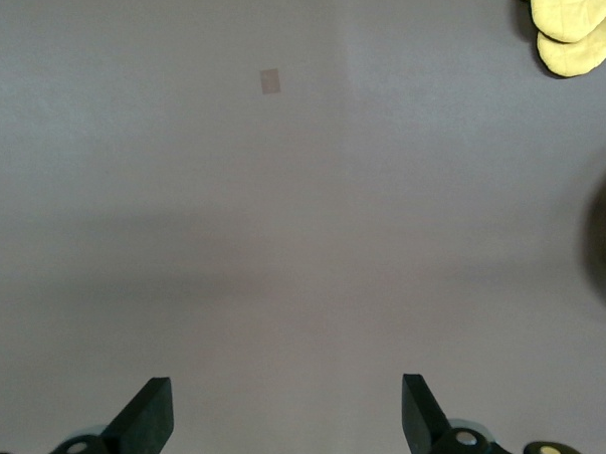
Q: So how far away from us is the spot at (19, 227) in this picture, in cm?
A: Close to 54.6 centimetres.
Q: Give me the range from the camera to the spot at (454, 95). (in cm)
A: 51.5 centimetres or so.
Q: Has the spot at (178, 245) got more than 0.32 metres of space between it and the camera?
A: yes
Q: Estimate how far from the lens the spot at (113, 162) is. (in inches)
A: It's 20.8 inches away.
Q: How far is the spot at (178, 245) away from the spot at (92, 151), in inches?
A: 6.6 inches or so.
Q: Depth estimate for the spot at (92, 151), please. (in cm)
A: 52.6 centimetres.
